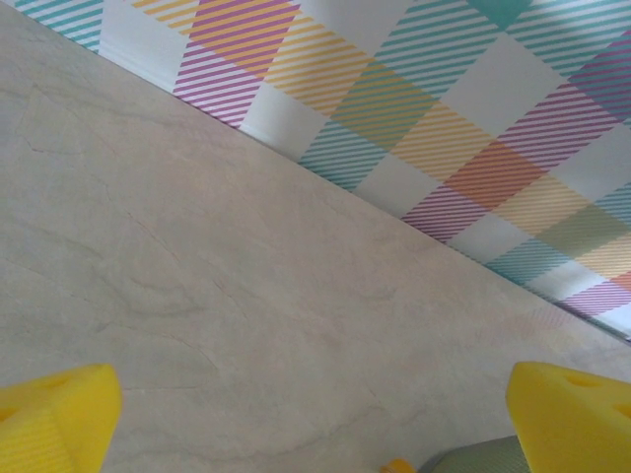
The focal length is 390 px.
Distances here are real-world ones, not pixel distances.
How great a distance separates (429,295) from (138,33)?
1.512ft

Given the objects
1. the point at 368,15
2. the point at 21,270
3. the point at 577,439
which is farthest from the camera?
the point at 368,15

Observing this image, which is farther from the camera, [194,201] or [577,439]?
[194,201]

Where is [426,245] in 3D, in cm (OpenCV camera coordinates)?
(16.8, 1.2, 55.6)

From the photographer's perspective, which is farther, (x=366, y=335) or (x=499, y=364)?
(x=499, y=364)

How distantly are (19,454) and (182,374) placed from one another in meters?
0.268

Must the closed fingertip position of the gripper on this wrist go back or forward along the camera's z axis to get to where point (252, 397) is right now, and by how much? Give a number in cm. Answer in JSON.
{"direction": "forward", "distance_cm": 23.9}

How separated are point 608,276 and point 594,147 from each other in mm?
280

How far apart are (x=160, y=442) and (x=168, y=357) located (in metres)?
0.063

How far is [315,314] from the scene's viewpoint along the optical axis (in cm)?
40.5

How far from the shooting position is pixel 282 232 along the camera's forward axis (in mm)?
439

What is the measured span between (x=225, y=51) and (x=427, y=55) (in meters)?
0.212

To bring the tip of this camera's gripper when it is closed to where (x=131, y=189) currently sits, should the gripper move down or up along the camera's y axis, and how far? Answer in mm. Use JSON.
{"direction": "up", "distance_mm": 82}

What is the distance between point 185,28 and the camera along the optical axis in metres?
0.400

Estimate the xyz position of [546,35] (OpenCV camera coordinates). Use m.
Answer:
(0.221, -0.188, 0.357)

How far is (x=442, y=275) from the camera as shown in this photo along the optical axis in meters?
0.540

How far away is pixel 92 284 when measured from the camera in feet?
1.029

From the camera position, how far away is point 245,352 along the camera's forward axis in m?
0.348

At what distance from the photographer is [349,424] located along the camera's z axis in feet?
1.189

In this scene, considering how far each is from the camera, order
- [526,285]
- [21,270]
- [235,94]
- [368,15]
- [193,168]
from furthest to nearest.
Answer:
1. [526,285]
2. [235,94]
3. [193,168]
4. [368,15]
5. [21,270]

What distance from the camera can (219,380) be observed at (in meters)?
0.325

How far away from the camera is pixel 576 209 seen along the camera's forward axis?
0.512 m

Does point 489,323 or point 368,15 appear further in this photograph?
point 489,323

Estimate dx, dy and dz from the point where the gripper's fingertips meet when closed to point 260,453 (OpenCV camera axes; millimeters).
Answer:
(-41, 140, 219)

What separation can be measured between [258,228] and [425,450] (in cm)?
28.7

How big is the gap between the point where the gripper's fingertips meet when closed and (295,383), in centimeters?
28.2

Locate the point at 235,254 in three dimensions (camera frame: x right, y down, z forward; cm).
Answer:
(-7.6, 1.7, 39.4)
